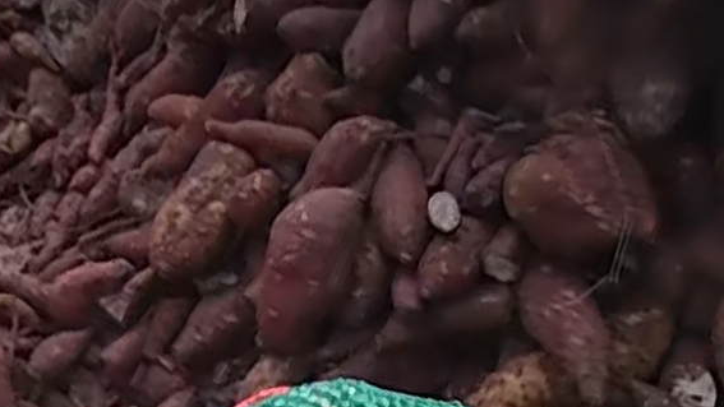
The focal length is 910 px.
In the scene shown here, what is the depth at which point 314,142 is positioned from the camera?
811 millimetres

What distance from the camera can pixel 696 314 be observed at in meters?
0.678

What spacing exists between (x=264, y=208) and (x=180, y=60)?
29.0 cm

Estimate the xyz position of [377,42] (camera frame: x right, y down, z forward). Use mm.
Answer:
(13, -137, 782)

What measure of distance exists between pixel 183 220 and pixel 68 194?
253mm

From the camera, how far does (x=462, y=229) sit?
707 millimetres

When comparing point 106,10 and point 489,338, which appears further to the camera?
point 106,10

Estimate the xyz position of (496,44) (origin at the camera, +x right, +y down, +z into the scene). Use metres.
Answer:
(0.112, -0.133, 0.765)

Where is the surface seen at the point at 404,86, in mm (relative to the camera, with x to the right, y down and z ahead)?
(37, -102, 795)

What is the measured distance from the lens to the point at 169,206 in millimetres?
792

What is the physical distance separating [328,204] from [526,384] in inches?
8.01

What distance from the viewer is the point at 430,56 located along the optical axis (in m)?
0.781

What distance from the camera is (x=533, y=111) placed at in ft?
2.553

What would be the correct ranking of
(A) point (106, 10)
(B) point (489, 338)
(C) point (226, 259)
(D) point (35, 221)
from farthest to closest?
(A) point (106, 10), (D) point (35, 221), (C) point (226, 259), (B) point (489, 338)

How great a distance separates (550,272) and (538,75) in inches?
6.73

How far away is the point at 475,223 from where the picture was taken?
0.717 m

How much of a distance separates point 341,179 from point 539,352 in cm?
22.1

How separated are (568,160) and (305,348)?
0.251 m

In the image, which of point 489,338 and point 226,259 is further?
point 226,259

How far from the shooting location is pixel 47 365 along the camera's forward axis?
2.623 feet

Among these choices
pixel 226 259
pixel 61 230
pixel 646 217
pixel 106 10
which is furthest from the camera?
pixel 106 10

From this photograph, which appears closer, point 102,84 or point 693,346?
point 693,346

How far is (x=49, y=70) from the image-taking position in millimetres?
1156
